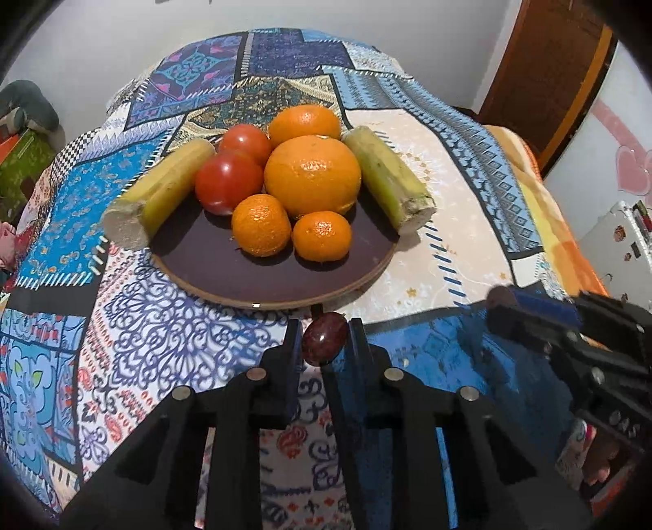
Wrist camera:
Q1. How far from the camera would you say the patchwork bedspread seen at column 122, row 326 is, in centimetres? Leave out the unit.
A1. 11.8

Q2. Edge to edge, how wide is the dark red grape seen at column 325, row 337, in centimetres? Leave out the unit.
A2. 2.0

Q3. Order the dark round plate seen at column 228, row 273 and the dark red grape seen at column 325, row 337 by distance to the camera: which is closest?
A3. dark red grape

